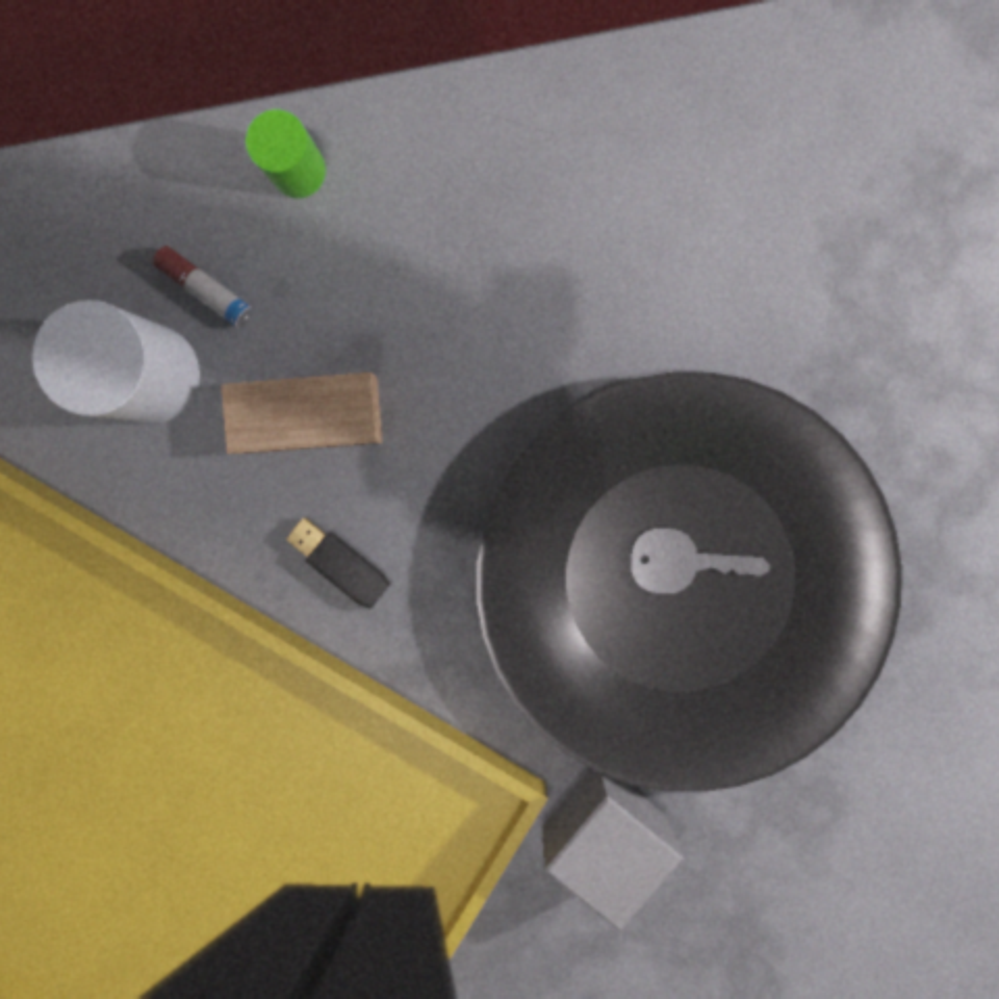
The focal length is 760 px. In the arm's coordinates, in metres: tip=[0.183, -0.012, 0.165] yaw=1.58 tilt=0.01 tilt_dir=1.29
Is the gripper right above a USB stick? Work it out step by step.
USB stick: at (340, 562)
Where the gripper would land: (478, 581)
Offset right in the image ≈ -0.057 m
Offset up in the image ≈ 0.009 m
Image right, in the arm's axes = (cos(yaw), sin(yaw)) = (cos(1.58), sin(1.58)) = (-0.009, 1.000)
Image up, in the arm's axes = (-sin(yaw), cos(yaw)) = (-1.000, -0.009)
Move = offset right × image right + offset up × image up = -0.057 × (-0.009, 1.000) + 0.009 × (-1.000, -0.009) = (-0.008, -0.057) m
Target = tip + move = (0.183, -0.012) + (-0.008, -0.057) = (0.175, -0.069) m
Distance to move = √((-0.008)² + (-0.057)²) = 0.058 m
Lined up (within 0.02 m)? 0.058 ≥ 0.02, so no
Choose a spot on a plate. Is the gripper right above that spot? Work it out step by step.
Plate: at (714, 639)
Where the gripper would land: (478, 581)
Offset right in the image ≈ 0.102 m
Offset up in the image ≈ -0.024 m
Image right, in the arm's axes = (cos(yaw), sin(yaw)) = (cos(1.58), sin(1.58)) = (-0.009, 1.000)
Image up, in the arm's axes = (-sin(yaw), cos(yaw)) = (-1.000, -0.009)
Move = offset right × image right + offset up × image up = 0.102 × (-0.009, 1.000) + (-0.024) × (-1.000, -0.009) = (0.023, 0.102) m
Target = tip + move = (0.183, -0.012) + (0.023, 0.102) = (0.206, 0.090) m
Distance to move = √(0.023² + 0.102²) = 0.105 m
Lined up (within 0.02 m)? 0.105 ≥ 0.02, so no
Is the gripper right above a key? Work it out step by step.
Key: at (681, 560)
Where the gripper would land: (478, 581)
Offset right in the image ≈ 0.086 m
Offset up in the image ≈ 0.010 m
Image right, in the arm's axes = (cos(yaw), sin(yaw)) = (cos(1.58), sin(1.58)) = (-0.009, 1.000)
Image up, in the arm's axes = (-sin(yaw), cos(yaw)) = (-1.000, -0.009)
Move = offset right × image right + offset up × image up = 0.086 × (-0.009, 1.000) + 0.010 × (-1.000, -0.009) = (-0.011, 0.086) m
Target = tip + move = (0.183, -0.012) + (-0.011, 0.086) = (0.172, 0.074) m
Distance to move = √((-0.011)² + 0.086²) = 0.087 m
Lined up (within 0.02 m)? 0.087 ≥ 0.02, so no
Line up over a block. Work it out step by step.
Block: at (302, 413)
Where the gripper would land: (478, 581)
Offset right in the image ≈ -0.070 m
Offset up in the image ≈ 0.072 m
Image right, in the arm's axes = (cos(yaw), sin(yaw)) = (cos(1.58), sin(1.58)) = (-0.009, 1.000)
Image up, in the arm's axes = (-sin(yaw), cos(yaw)) = (-1.000, -0.009)
Move = offset right × image right + offset up × image up = -0.070 × (-0.009, 1.000) + 0.072 × (-1.000, -0.009) = (-0.071, -0.071) m
Target = tip + move = (0.183, -0.012) + (-0.071, -0.071) = (0.112, -0.083) m
Distance to move = √((-0.071)² + (-0.071)²) = 0.100 m
Lined up before moving (within 0.02 m)? 0.100 ≥ 0.02, so no
